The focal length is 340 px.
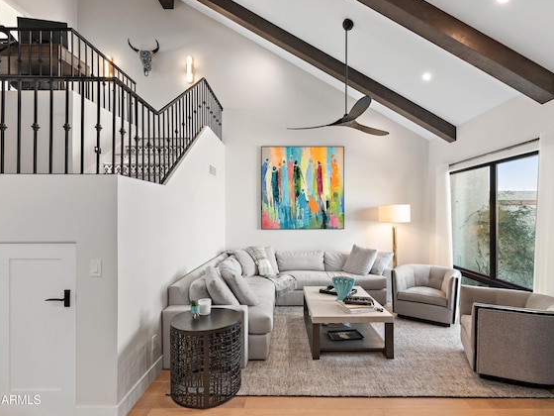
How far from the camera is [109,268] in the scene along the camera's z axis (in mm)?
2647

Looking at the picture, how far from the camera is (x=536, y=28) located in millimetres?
3034

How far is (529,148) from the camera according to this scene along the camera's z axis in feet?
12.5

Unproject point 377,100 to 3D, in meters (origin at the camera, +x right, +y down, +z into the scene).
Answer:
(1.67, -1.78, 5.61)

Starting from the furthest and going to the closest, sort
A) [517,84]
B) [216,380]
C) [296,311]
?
[296,311] > [517,84] > [216,380]

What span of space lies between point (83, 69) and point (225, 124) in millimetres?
2426

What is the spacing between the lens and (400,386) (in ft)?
9.92

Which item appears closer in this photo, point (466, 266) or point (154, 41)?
point (466, 266)

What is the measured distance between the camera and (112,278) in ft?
8.66

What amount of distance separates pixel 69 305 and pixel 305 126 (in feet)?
16.4

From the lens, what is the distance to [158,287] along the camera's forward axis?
347 centimetres

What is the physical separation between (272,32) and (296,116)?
5.09 ft

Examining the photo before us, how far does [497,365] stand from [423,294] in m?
1.65

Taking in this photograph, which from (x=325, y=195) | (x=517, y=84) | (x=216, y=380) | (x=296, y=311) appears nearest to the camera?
(x=216, y=380)

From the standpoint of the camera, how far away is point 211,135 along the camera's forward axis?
18.2 feet

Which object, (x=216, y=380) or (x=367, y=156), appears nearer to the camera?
(x=216, y=380)

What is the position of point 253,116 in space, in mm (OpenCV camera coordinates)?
(-442, -1765, 6592)

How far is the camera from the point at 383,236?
654 cm

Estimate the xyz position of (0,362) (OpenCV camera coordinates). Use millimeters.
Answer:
(-2122, 1182, 2689)

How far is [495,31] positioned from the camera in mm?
3273

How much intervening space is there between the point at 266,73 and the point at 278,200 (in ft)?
8.08

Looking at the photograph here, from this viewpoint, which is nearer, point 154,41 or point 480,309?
point 480,309

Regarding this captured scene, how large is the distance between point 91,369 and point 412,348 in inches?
127
